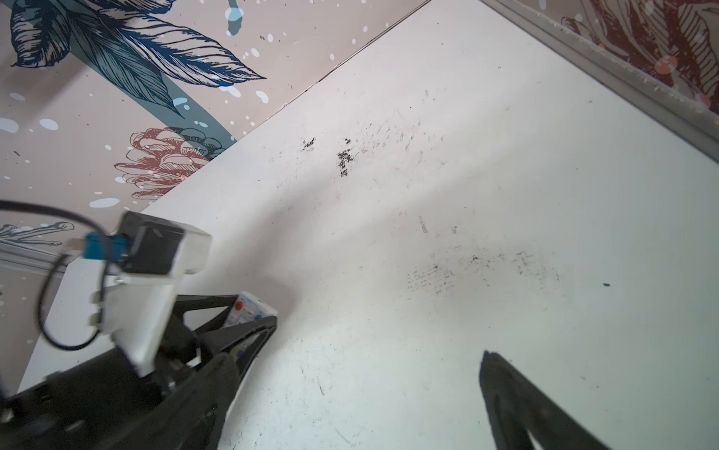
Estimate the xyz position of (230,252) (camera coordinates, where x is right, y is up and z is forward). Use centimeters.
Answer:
(-20.6, -4.8, 40.7)

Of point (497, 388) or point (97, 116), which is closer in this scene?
point (497, 388)

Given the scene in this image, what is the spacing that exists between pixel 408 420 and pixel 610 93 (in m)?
0.348

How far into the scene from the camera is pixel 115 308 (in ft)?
0.525

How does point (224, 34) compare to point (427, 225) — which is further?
point (224, 34)

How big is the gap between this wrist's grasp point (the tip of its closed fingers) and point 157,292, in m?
0.148

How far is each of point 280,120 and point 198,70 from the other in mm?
167

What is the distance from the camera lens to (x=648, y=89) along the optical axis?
0.277 m

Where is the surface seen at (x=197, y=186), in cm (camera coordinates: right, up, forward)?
(-34.9, 7.0, 54.6)

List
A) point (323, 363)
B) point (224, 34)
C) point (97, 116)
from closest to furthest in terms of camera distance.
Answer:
1. point (323, 363)
2. point (224, 34)
3. point (97, 116)

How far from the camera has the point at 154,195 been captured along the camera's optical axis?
63.8 cm

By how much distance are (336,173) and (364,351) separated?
8.94 inches

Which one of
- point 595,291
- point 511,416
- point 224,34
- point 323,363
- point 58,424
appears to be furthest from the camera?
point 224,34

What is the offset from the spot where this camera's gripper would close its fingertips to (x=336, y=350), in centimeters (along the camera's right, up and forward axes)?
(-2.3, -7.7, 17.2)

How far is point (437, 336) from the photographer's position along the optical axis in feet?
0.756

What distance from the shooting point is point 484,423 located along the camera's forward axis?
0.193 meters

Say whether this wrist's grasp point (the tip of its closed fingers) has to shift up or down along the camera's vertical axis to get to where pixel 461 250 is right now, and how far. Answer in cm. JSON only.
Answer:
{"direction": "up", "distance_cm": 2.3}

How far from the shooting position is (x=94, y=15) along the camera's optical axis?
15.31 inches

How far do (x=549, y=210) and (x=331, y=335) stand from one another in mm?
244

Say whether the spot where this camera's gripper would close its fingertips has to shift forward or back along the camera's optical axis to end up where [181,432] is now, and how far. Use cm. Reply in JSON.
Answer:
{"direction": "back", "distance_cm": 2.7}

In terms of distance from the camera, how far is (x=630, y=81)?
28.7 cm

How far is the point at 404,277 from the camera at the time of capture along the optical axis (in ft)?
0.872

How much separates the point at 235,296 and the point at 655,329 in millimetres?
352

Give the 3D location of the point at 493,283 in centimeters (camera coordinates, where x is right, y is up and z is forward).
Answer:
(12.2, -5.3, 22.8)

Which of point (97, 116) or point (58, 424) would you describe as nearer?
point (58, 424)

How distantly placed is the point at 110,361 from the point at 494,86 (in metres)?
0.443

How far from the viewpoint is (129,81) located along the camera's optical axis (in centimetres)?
46.0
